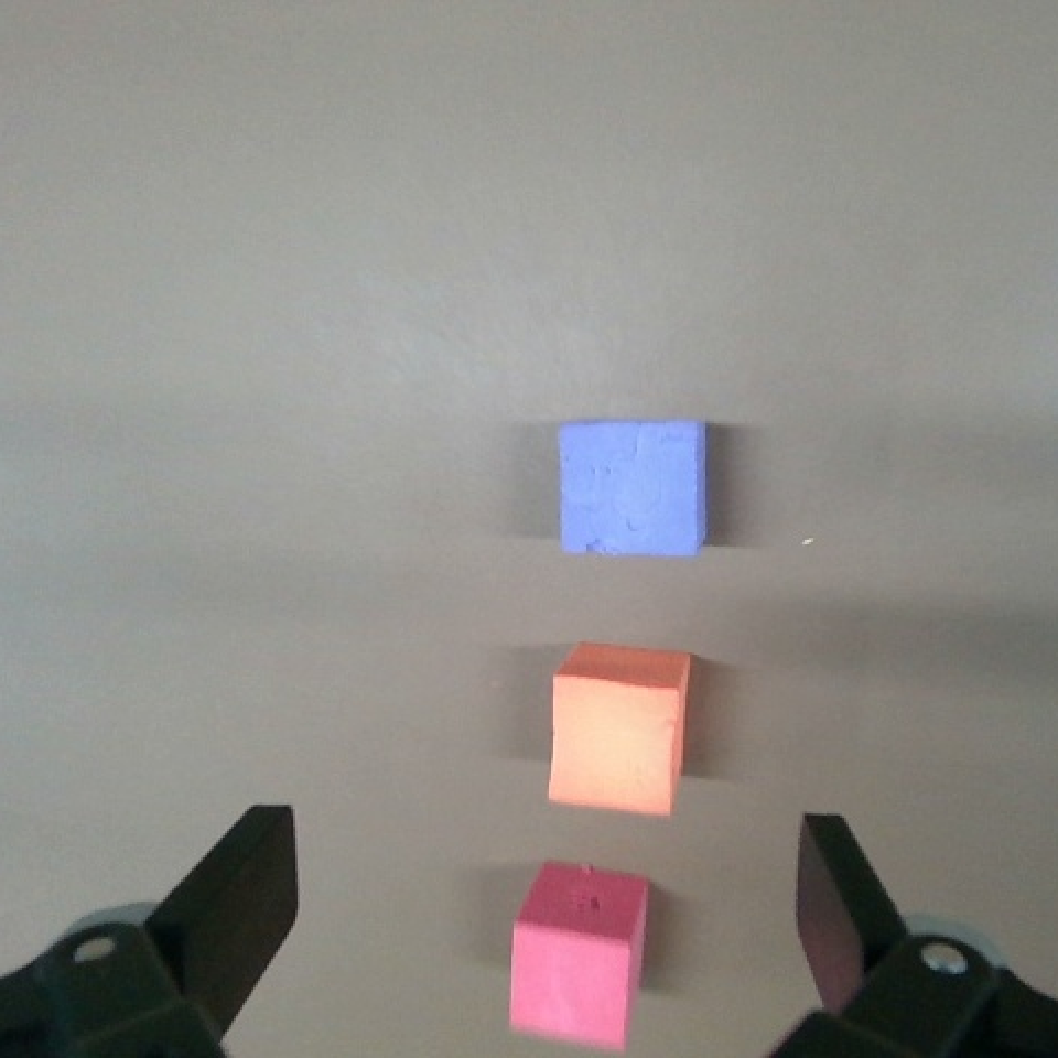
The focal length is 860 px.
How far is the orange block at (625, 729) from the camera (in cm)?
37.5
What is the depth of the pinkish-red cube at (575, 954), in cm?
42.3
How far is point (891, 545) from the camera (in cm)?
41.2
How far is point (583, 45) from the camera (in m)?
0.401
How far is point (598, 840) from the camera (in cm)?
46.6
